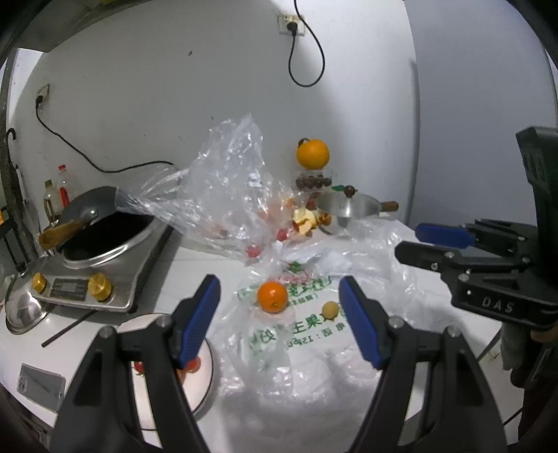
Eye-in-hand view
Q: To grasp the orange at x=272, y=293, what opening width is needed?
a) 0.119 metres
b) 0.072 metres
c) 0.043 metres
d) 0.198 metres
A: c
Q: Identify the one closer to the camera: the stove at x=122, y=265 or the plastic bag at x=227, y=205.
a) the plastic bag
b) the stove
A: b
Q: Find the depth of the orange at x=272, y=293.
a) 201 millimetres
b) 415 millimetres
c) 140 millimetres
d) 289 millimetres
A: d
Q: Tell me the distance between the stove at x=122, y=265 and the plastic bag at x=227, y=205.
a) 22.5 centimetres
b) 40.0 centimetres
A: a
